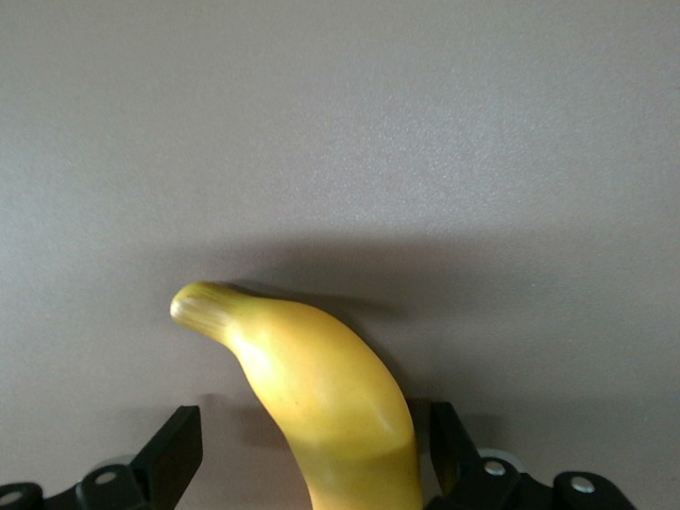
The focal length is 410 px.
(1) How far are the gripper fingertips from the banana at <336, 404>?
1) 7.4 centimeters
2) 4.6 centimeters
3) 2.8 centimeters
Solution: 2
